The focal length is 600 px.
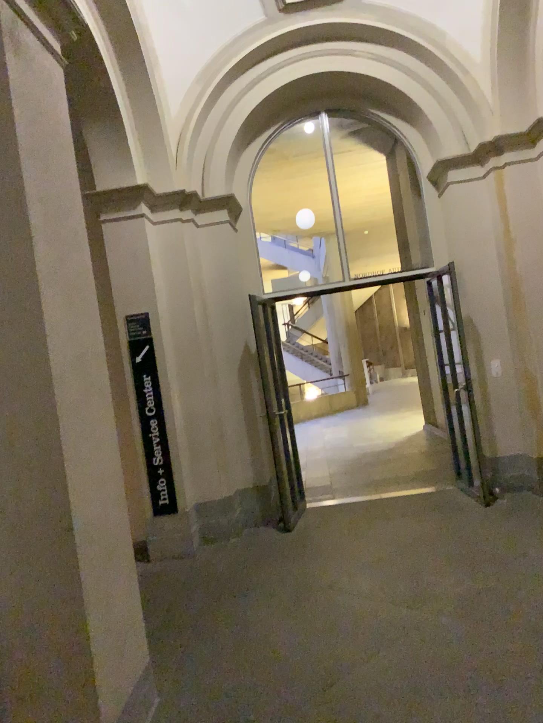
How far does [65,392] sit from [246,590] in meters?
2.47

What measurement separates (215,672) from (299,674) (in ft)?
1.43

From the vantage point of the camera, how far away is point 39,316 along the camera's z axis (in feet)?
6.66

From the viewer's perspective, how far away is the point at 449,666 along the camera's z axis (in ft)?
8.93

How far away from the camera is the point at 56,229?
2.25 meters

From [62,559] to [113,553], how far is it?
0.28m

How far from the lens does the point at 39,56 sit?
234 cm

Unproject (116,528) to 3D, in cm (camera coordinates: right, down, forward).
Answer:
(-59, 67, 230)

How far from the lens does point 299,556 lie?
4.55 metres

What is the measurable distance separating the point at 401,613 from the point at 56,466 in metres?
2.23

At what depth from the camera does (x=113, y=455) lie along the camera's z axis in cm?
250

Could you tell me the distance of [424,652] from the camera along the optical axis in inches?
113

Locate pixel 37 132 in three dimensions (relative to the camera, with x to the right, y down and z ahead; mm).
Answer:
(-866, -821, 2229)

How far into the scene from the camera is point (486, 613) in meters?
3.21

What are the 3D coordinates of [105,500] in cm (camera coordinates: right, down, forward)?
(-63, 56, 230)

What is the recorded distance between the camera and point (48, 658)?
2.00m
